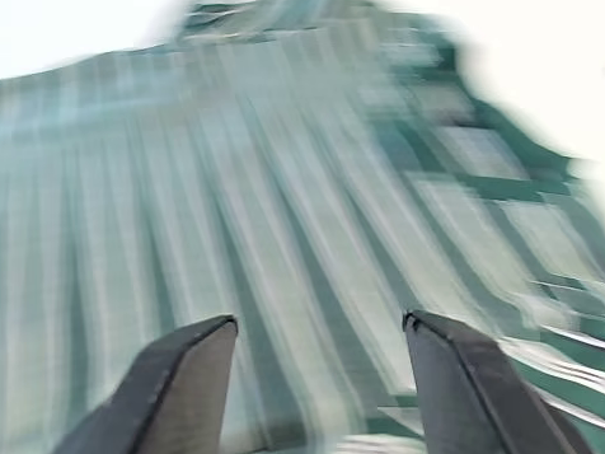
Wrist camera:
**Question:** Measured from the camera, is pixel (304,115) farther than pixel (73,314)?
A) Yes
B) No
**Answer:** A

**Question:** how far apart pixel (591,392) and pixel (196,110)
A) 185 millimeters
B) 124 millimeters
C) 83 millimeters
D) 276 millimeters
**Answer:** D

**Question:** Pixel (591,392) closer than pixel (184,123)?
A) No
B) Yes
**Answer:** B

